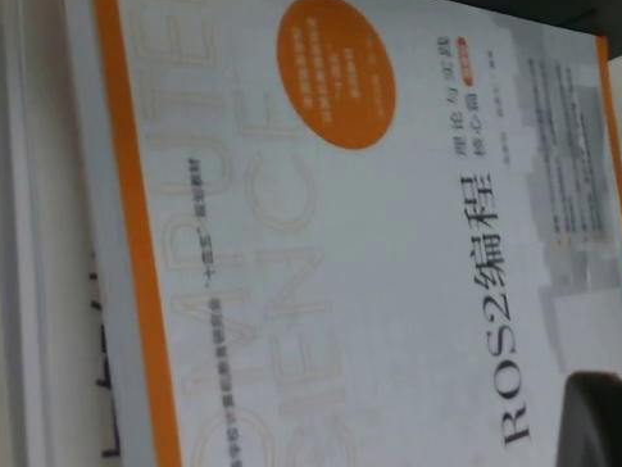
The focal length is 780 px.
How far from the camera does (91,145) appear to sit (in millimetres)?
236

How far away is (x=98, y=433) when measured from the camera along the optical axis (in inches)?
10.11

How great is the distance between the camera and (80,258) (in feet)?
0.854

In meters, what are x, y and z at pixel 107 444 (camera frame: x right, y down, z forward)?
(-0.067, 0.070, 0.258)

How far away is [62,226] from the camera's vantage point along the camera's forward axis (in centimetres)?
25.7

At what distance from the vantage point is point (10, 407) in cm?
23.8

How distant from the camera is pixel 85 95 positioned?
236mm

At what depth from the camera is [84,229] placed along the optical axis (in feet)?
0.864

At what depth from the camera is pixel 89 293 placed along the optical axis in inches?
10.29

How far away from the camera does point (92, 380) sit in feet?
0.846
